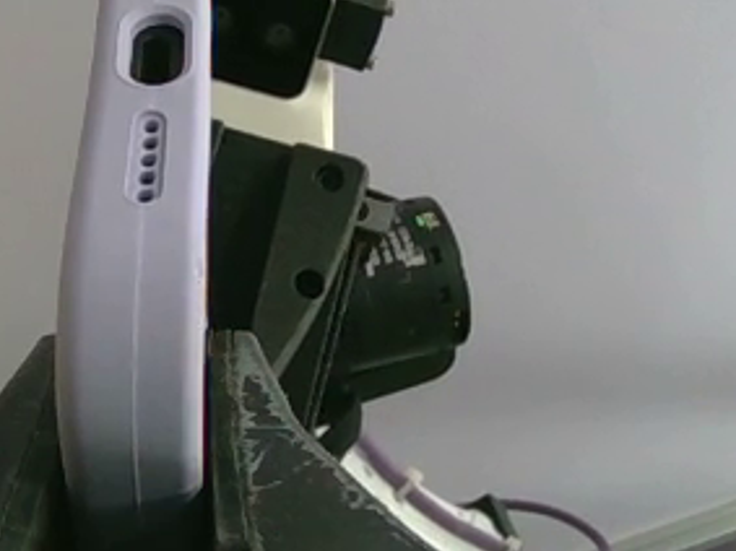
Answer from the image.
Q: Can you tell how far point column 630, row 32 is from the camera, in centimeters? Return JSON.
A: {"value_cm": 78.4}
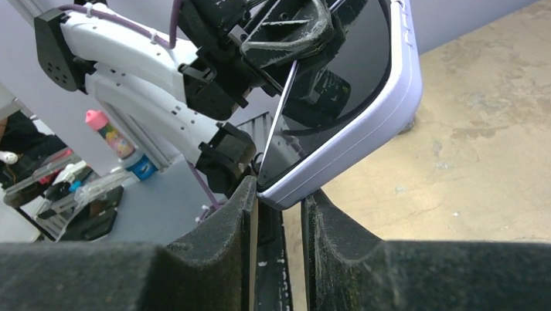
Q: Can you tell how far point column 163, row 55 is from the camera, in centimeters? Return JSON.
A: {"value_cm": 38.4}
